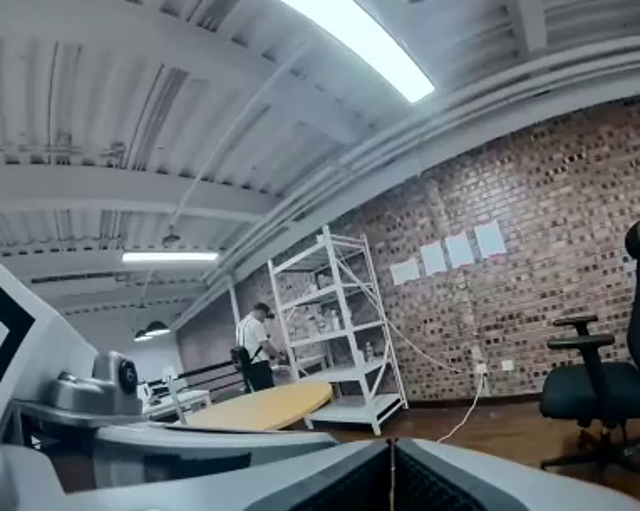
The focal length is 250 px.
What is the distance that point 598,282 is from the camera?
1.183 m

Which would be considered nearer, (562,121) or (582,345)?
(582,345)

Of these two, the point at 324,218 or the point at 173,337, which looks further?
the point at 173,337

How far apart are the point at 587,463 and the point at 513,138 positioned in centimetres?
250.3

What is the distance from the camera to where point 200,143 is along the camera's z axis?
2.422m

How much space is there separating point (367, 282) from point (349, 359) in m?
0.991

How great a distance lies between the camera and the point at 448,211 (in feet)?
7.110

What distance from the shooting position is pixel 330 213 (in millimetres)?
3238

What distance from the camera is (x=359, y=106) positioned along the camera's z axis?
231.3 centimetres

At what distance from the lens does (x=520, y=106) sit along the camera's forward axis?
5.725 feet

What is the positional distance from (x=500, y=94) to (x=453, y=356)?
228.8 centimetres

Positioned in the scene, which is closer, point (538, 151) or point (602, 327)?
point (602, 327)

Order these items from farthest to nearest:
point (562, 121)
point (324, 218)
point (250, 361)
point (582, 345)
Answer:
1. point (324, 218)
2. point (250, 361)
3. point (562, 121)
4. point (582, 345)

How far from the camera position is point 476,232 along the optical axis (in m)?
1.956

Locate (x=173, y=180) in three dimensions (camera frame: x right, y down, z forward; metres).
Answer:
(-1.538, -0.817, 2.684)

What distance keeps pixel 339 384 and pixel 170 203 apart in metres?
2.762

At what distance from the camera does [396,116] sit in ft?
8.057

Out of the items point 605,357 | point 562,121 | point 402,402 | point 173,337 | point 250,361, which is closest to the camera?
point 605,357

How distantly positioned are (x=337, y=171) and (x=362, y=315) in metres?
1.573

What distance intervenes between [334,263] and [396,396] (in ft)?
4.940

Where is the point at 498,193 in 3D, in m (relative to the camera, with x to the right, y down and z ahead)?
(1.463, -0.610, 1.851)

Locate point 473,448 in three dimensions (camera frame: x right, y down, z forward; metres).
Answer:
(0.967, 1.267, 1.153)

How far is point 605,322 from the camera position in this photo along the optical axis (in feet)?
3.586
